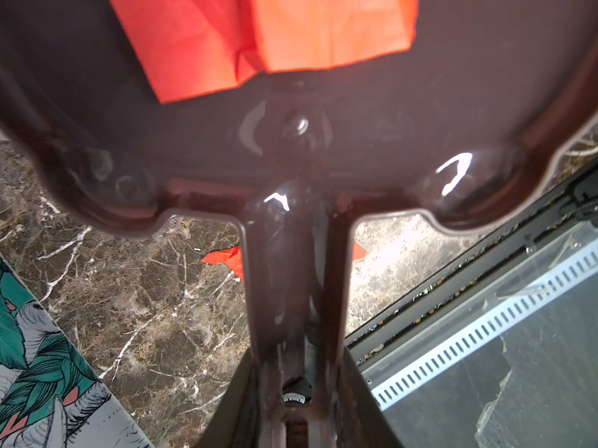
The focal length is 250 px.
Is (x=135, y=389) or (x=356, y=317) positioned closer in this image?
(x=356, y=317)

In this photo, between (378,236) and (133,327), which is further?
(133,327)

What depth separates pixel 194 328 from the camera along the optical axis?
16.84 inches

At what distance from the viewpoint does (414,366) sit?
1.327 feet

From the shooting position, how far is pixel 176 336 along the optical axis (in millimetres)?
432

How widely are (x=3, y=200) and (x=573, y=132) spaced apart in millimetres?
675

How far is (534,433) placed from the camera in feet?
1.32

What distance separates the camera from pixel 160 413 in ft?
1.49

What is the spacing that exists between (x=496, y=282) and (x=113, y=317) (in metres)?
0.62

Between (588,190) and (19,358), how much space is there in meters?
0.91

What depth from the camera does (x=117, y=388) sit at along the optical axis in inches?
17.92

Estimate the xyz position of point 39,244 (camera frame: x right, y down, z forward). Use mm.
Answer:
(-444, 33, 429)

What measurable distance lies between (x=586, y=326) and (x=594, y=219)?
0.15 m

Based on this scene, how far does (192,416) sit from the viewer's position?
0.45 m

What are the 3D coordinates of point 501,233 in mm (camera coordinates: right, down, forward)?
(295, 13, 369)

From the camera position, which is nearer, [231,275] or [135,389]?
[231,275]

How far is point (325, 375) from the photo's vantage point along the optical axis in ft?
0.24
